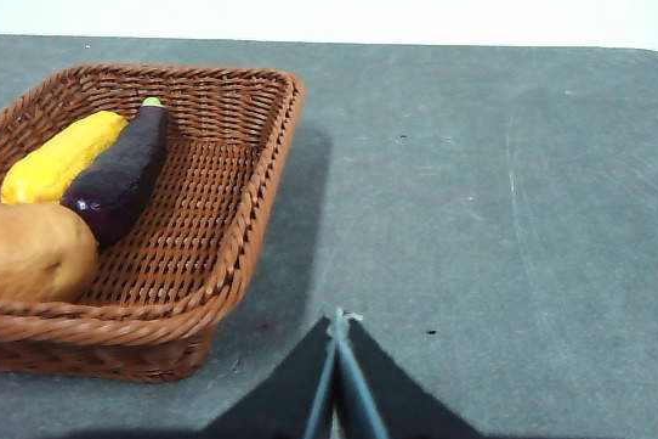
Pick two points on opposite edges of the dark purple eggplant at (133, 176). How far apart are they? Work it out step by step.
Physical size ~ 4.1 cm
Edge pixels: (104, 150), (151, 192)
Size in the image = sqrt((151 - 104)**2 + (192 - 150)**2) = 63 px
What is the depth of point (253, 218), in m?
0.275
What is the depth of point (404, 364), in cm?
27.6
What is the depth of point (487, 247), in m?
0.358
